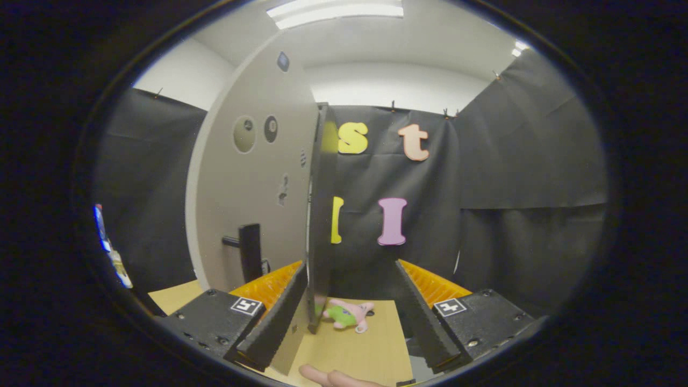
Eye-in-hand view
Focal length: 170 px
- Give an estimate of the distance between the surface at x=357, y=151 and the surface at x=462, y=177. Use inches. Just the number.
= 25.8
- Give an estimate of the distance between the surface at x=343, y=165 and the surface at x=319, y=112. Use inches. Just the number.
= 20.7
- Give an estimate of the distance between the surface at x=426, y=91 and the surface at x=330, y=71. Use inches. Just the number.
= 41.8
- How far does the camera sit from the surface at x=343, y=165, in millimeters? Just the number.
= 976
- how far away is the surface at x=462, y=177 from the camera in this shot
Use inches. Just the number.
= 33.8
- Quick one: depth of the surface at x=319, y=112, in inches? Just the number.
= 18.2
